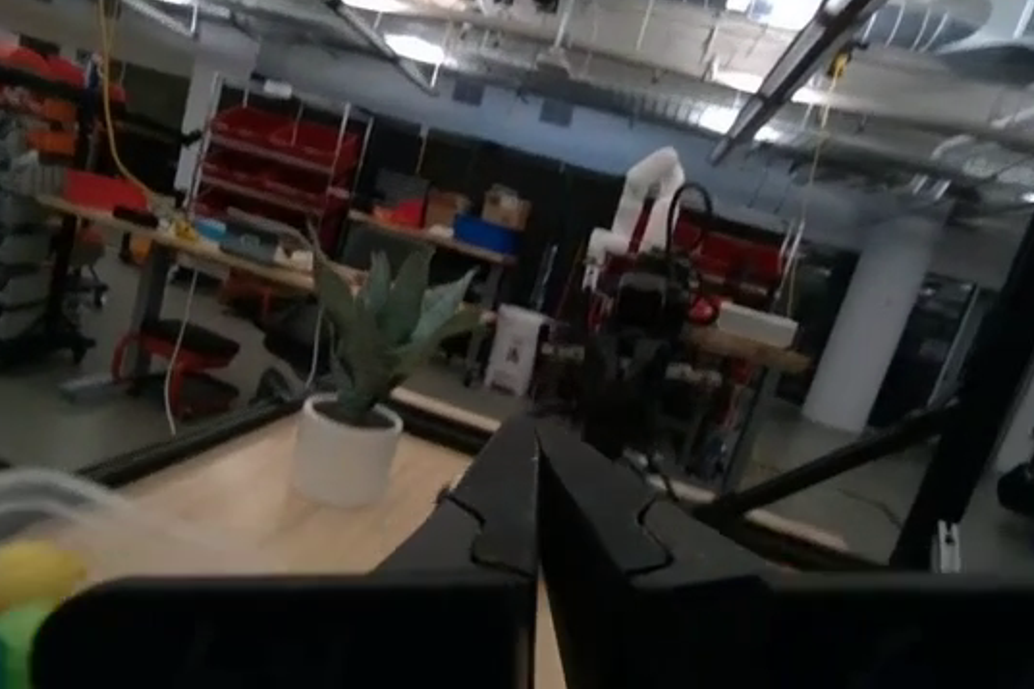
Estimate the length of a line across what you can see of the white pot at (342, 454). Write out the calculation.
Physical span ≈ 8.9 cm
Edge pixels: (296, 442), (390, 463)
Span in the image = √((390 - 296)² + (463 - 442)²) = 96 px
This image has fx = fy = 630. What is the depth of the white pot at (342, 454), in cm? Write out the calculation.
Depth = focal length × physical span / span in the image = 630 × 8.9 / 96 = 58.4 cm
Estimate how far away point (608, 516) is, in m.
0.07
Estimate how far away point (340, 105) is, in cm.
522.0
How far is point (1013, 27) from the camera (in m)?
3.03
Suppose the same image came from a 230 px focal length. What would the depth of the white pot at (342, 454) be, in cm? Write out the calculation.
Depth = focal length × physical span / span in the image = 230 × 8.9 / 96 = 21.3 cm
